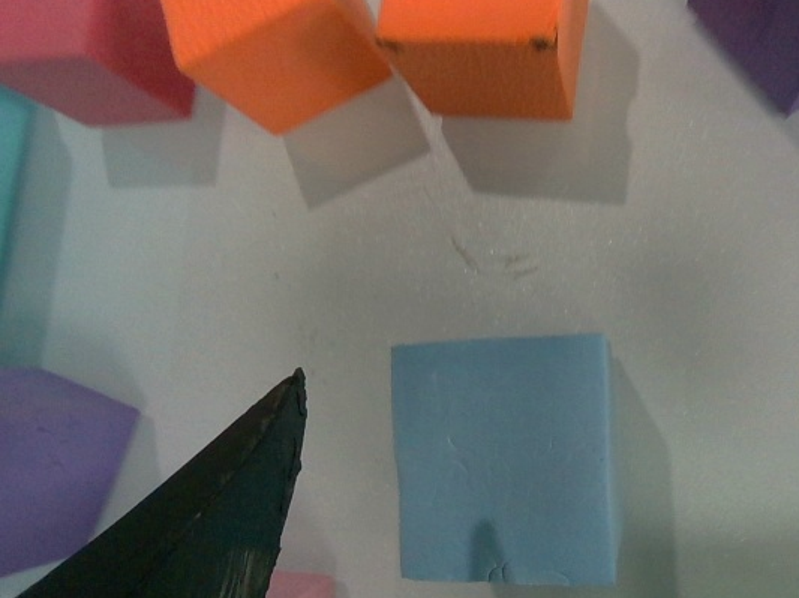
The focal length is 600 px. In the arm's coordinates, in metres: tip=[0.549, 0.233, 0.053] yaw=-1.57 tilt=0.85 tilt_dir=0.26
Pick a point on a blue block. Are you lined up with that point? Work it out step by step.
Blue block: pixel (505, 460)
Spot straight below the gripper: (570, 399)
Offset right in the picture ≈ -0.017 m
Offset up in the picture ≈ -0.015 m
Picture right, in the arm's axes = (cos(yaw), sin(yaw)) = (cos(-1.57), sin(-1.57)) = (0.001, -1.000)
Picture up, in the arm's axes = (-sin(yaw), cos(yaw)) = (1.000, 0.001)
Move = offset right * picture right + offset up * picture up = -0.017 * (0.001, -1.000) + (-0.015) * (1.000, 0.001) = (-0.015, 0.017) m
Goal = tip + move = (0.549, 0.233) + (-0.015, 0.017) = (0.534, 0.250) m
Distance to move = sqrt((-0.015)^2 + 0.017^2) = 0.023 m
Lined up (within 0.02 m)? 0.023 >= 0.02, so no
